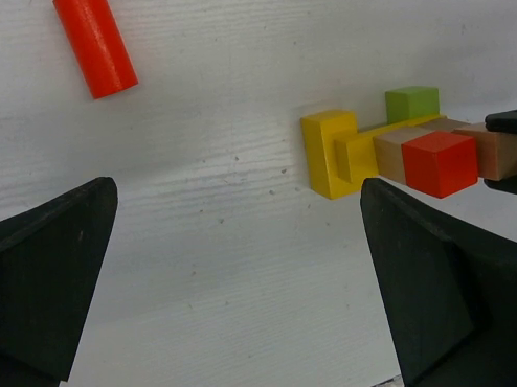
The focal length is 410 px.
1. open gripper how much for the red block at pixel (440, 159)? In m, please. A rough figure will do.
Somewhere near 0.04 metres.
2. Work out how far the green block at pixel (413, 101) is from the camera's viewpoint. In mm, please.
Close to 263 millimetres.
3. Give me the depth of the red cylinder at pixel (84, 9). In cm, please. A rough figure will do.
The red cylinder at pixel (84, 9) sits about 19 centimetres away.
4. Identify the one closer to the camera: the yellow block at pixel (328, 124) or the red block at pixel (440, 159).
Closer: the red block
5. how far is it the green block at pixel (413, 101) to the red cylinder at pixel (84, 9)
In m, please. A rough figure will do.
That's roughly 0.20 metres.
